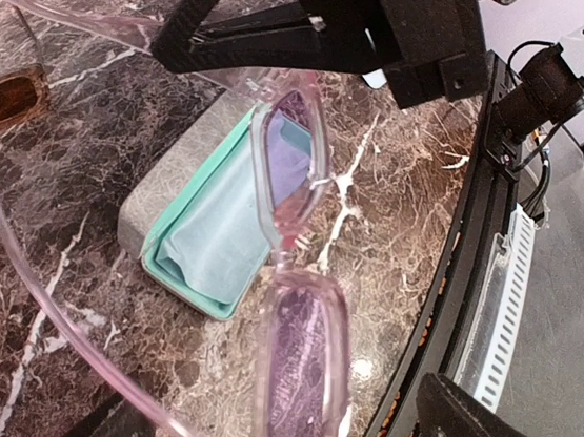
Distance of the spot at pixel x=256, y=278 from the lens?

around 9.4 inches

Depth estimate for the spot at pixel x=262, y=48, please.

around 4.5 inches

Which is farther from the spot the photo was taken from, the spot at pixel x=42, y=153 or the spot at pixel x=472, y=192?

the spot at pixel x=472, y=192

Does the spot at pixel x=22, y=87 appear closer to the camera than the spot at pixel x=400, y=129 in this picture?

yes

Find the distance between the spot at pixel x=163, y=315 and the camera.

around 8.1 inches

Please compute the straight-line distance between the spot at pixel x=472, y=192 and the spot at pixel x=42, y=153.

around 15.8 inches

